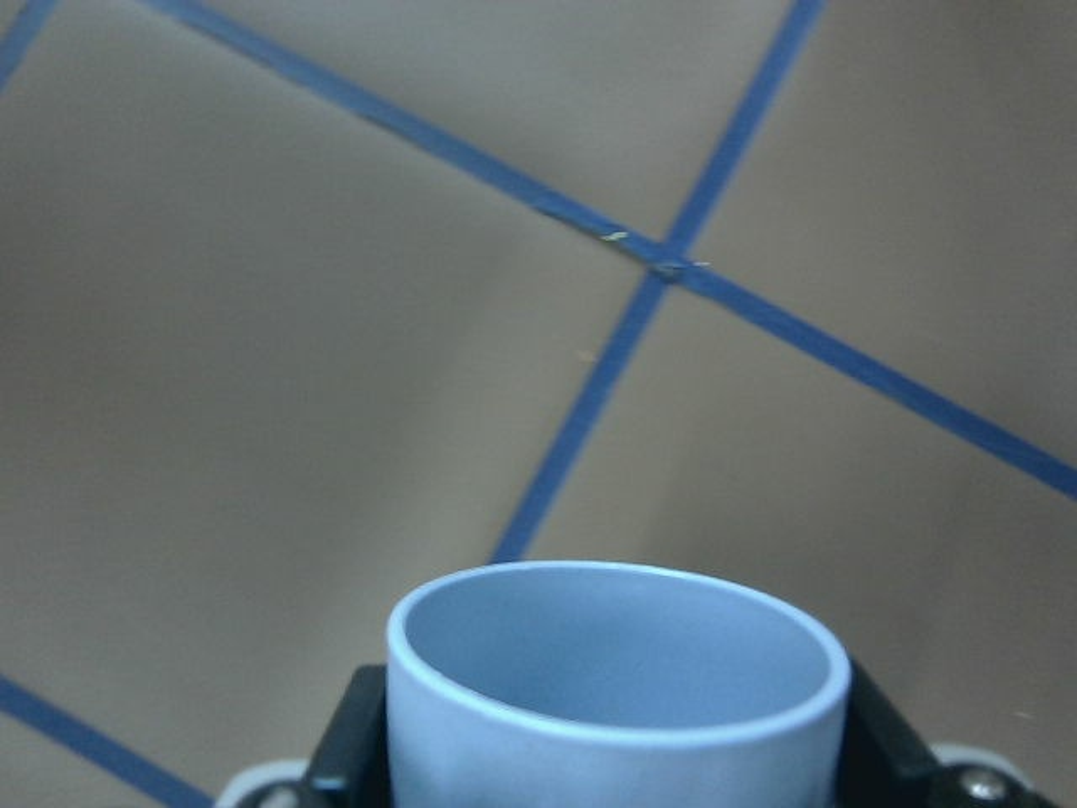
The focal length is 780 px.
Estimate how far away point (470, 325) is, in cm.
27.8
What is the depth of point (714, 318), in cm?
28.0
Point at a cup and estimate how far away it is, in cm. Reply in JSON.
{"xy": [556, 682], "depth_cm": 17.4}
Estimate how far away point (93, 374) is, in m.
0.273
